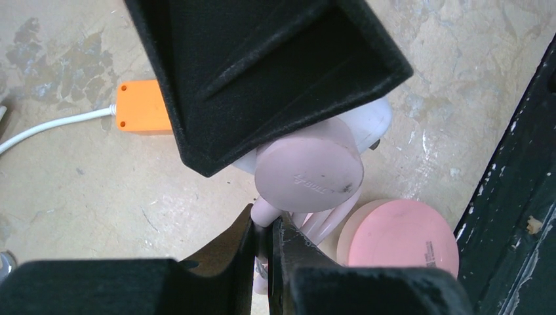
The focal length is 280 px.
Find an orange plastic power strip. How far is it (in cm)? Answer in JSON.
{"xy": [141, 114], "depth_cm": 27.3}
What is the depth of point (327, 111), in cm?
7.2
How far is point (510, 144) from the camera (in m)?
0.265
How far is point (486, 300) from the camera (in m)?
0.253
